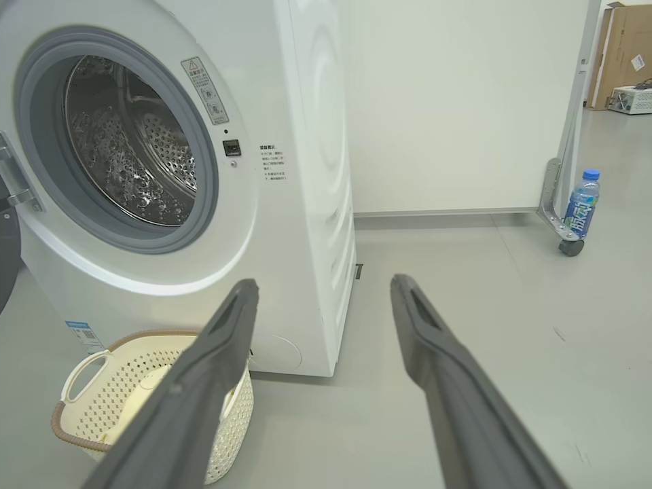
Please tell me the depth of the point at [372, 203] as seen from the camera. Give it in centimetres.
112.6 cm.

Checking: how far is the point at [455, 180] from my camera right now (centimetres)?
105.5 cm.

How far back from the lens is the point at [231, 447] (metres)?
0.524 m.

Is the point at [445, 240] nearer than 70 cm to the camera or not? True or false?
False.

